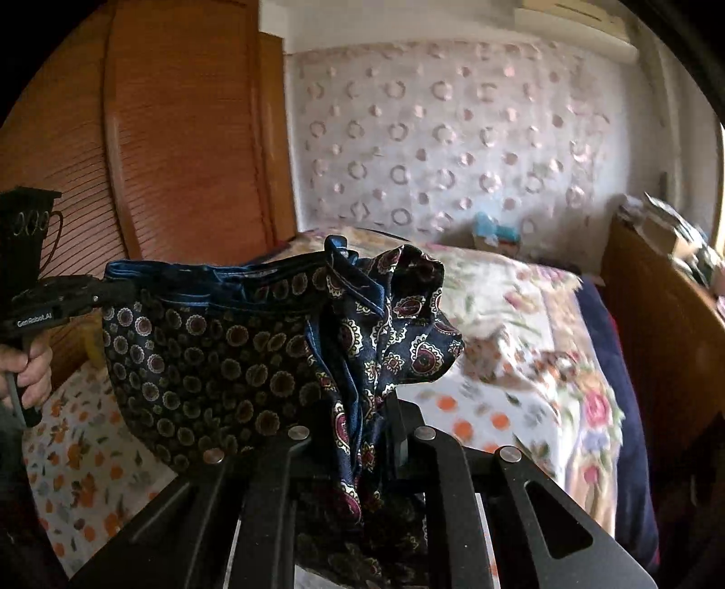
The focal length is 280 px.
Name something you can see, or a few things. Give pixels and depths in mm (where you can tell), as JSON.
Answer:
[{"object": "orange-print sheet", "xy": [82, 462]}, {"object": "garment", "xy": [204, 363], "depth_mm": 161}, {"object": "wooden wardrobe door", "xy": [181, 136], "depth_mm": 672}]

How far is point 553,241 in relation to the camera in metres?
1.526

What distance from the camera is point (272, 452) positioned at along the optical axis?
0.073 metres

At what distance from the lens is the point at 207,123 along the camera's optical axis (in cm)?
74.9

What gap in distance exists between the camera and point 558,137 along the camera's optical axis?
1.164 metres

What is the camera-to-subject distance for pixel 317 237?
1.349 meters

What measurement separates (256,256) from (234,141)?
1.729 ft

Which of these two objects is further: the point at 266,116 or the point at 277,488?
the point at 266,116

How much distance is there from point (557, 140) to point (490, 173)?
529mm

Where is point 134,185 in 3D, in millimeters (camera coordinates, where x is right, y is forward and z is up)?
(-678, 576, 370)

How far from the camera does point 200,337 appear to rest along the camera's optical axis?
164 millimetres

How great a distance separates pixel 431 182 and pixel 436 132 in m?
0.348

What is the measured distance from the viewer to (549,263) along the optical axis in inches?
59.18

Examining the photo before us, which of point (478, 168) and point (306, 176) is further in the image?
point (306, 176)

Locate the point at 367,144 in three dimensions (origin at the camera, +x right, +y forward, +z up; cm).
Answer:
(3.1, 169.3, 112.2)

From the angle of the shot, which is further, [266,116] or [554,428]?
[266,116]

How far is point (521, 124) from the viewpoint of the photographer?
4.050 ft

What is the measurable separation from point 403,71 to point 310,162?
3.221 feet
